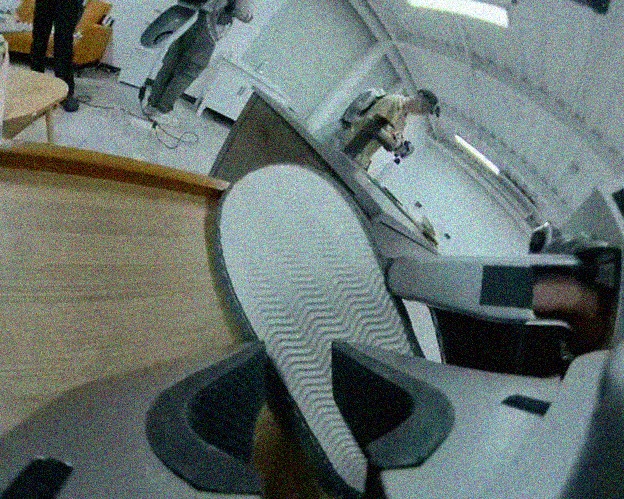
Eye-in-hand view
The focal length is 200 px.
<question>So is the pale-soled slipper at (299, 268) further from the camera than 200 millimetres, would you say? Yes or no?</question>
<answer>no</answer>
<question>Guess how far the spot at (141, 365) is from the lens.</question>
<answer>68 millimetres</answer>
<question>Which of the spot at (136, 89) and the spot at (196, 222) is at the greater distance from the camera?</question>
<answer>the spot at (136, 89)</answer>
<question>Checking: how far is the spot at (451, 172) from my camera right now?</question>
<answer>4044 millimetres</answer>
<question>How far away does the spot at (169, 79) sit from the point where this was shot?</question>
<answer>1124 millimetres</answer>
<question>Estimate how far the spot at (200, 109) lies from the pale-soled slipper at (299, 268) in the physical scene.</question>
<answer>2708 millimetres</answer>
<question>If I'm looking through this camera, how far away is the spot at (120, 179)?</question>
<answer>101 millimetres</answer>
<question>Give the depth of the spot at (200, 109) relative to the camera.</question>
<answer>1868 millimetres</answer>
